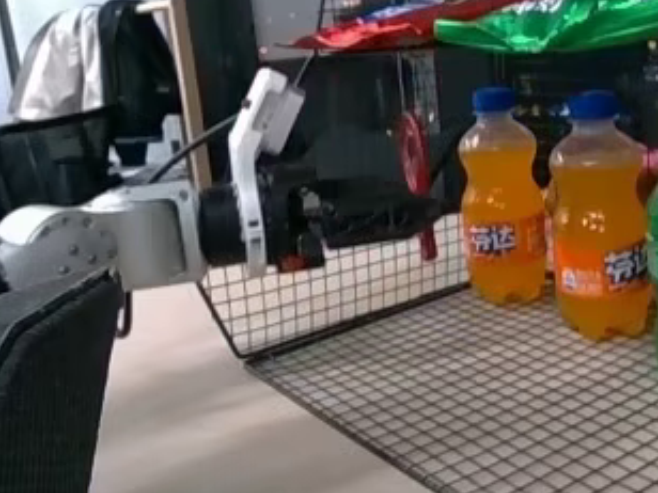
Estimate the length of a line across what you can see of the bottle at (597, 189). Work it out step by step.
Real span ~ 15.4 cm
Edges: (593, 92), (605, 335)
Span in the image = sqrt((605 - 593)**2 + (335 - 92)**2) = 243 px
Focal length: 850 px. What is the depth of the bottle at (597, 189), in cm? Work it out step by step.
Distance = focal length * real span / span in the image = 850 * 15.4 / 243 = 53.9 cm
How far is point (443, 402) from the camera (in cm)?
49.3
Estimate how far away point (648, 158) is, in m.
0.534
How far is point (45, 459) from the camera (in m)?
0.077
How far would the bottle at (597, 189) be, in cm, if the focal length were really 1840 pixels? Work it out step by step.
Distance = focal length * real span / span in the image = 1840 * 15.4 / 243 = 116.6 cm
